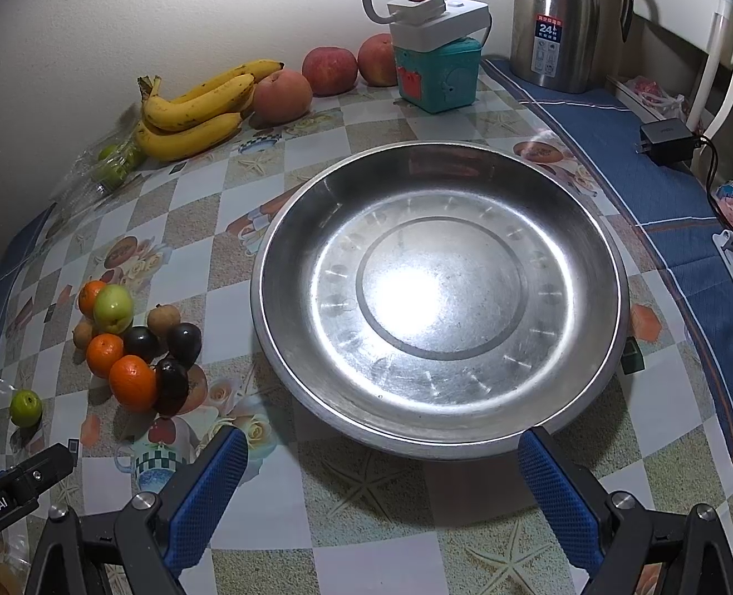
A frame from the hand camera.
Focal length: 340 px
* **3D dist pixel (x=382, y=375) to the steel plate located at (x=612, y=307):** 147 millimetres
* **the steel plate located at (x=612, y=307) camera range:** 166 millimetres
* **pixel (x=283, y=193) ↔ pixel (x=604, y=209) distance:** 289 millimetres
* **pixel (x=121, y=242) depth from viewpoint:** 315 millimetres
* **camera range to pixel (x=382, y=375):** 195 millimetres
* **pixel (x=202, y=180) depth from viewpoint:** 336 millimetres
* **farther item, pixel (x=308, y=469) vs pixel (x=604, y=209):** pixel (x=604, y=209)
* **distance camera to pixel (x=403, y=586):** 128 millimetres
